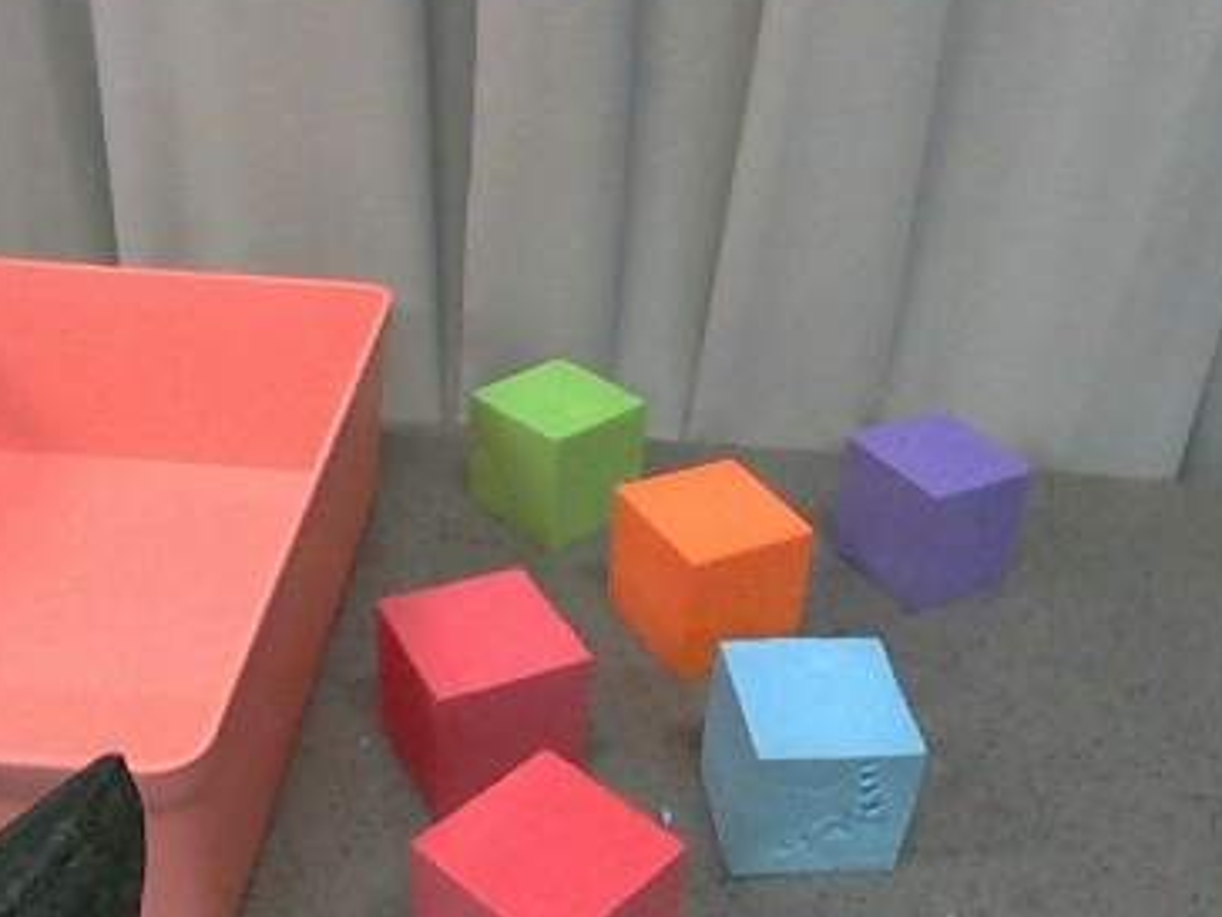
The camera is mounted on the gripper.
### In a horizontally flipped copy of this image, which side of the purple cube at pixel (931, 495) would the red cube at pixel (552, 881) be on, left or right?
Right

### If the purple cube at pixel (931, 495) were dragged vertically to the bottom of the photo, would the bottom-right quarter contain it?
Yes

### If this photo were turned upside down, which would then appear higher in it: the red cube at pixel (552, 881) or the purple cube at pixel (931, 495)?
The red cube

### If the red cube at pixel (552, 881) is ranked as less distant from the camera than the purple cube at pixel (931, 495), is that ranking correct or wrong?
Correct

### Suppose you skip the red cube at pixel (552, 881) except when it is farther from the camera than the purple cube at pixel (931, 495). Do you skip the red cube at pixel (552, 881)?
Yes

